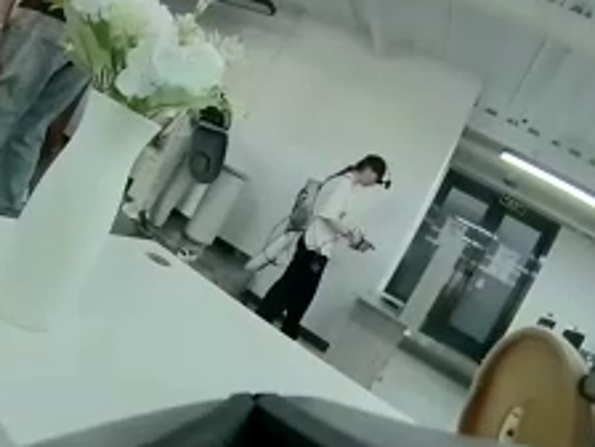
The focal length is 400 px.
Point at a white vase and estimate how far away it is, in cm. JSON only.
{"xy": [65, 224], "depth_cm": 35.5}
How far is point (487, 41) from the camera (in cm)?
268.0
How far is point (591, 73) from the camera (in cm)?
224.0
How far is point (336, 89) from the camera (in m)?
3.596
